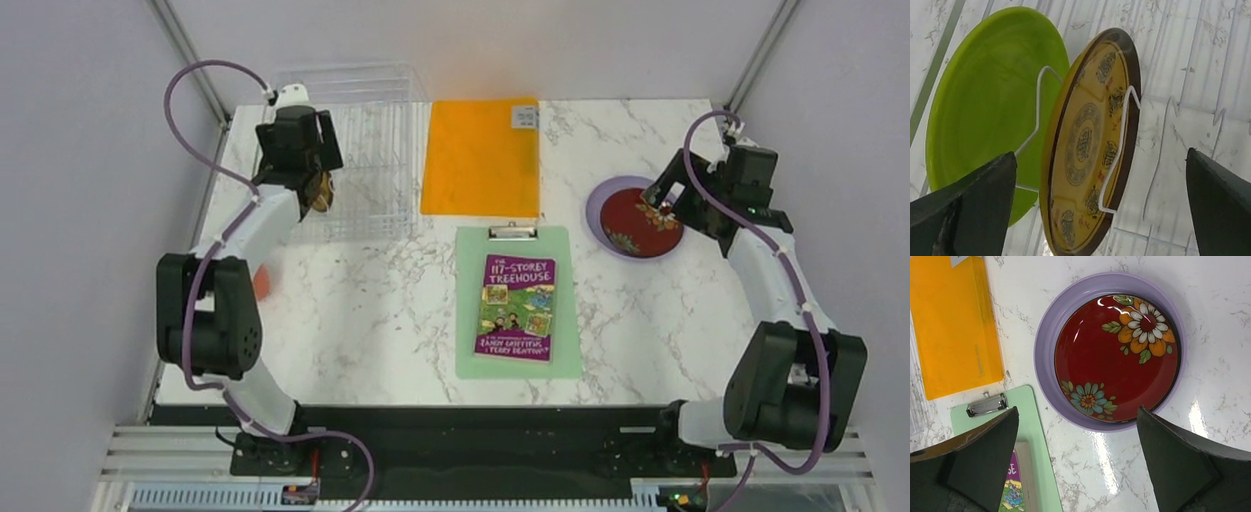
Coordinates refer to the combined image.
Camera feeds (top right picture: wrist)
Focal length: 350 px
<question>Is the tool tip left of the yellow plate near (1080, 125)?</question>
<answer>no</answer>
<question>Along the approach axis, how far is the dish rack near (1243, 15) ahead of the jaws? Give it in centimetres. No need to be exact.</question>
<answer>Close to 20 cm.</answer>
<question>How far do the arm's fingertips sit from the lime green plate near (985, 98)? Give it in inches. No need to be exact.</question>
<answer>Around 4 in to the lime green plate near (985, 98).</answer>
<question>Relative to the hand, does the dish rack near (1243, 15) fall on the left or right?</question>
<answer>I'd say right.</answer>
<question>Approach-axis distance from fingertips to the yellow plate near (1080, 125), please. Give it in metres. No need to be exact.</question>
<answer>0.06 m forward.</answer>
